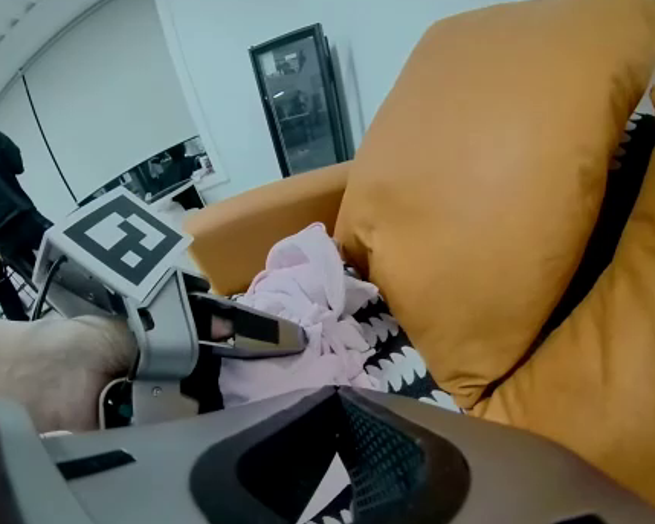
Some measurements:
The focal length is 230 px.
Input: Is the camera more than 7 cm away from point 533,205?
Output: Yes
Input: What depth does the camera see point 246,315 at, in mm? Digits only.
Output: 161
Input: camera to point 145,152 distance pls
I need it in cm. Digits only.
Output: 185.5
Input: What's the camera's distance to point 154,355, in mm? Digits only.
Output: 94
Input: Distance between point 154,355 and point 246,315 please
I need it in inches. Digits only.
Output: 2.8
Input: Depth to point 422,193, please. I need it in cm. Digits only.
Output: 22.1
